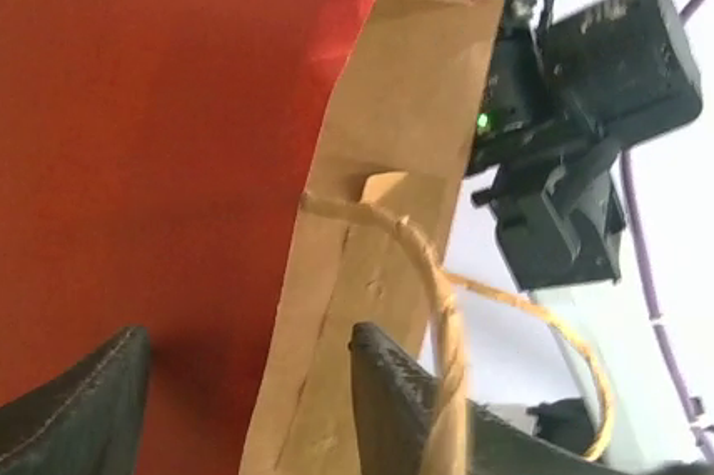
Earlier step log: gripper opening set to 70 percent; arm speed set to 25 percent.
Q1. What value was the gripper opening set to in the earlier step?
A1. The gripper opening was set to 70 percent.

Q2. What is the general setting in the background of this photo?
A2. The background is a bright, pale indoor-looking area containing black equipment.

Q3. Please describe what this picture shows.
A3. The picture shows a tilted close-up view of a brown paper bag with a twisted paper handle beside a large red surface, with dark gripper fingers at the lower edge and black equipment bearing a small green light in the background.

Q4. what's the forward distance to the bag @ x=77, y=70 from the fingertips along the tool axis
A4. 6.7 centimetres

